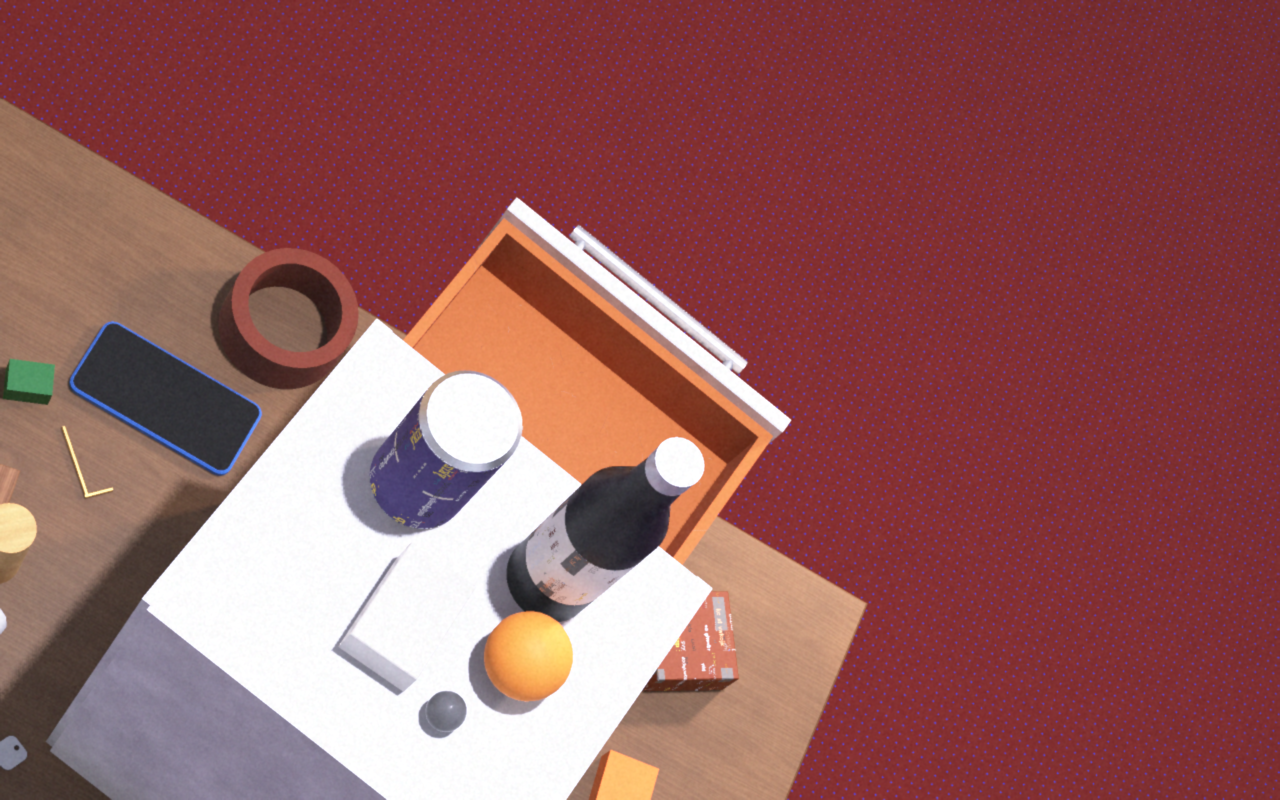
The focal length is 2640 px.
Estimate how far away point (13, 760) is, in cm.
193.0
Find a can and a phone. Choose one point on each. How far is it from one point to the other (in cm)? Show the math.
Can: pixel (445, 449), depth ~ 159.9 cm
Phone: pixel (165, 398), depth ~ 206.7 cm
Difference in the image plane ~ 25.5 cm
Depth difference = 206.7 - 159.9 = 46.8 cm
Distance = sqrt(difference in the image plane**2 + depth difference**2) = sqrt(25.5**2 + 46.8**2) = 53.3 cm
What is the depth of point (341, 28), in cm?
328.9
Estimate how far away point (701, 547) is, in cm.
219.9
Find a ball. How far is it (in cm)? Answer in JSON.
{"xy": [446, 711], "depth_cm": 164.4}
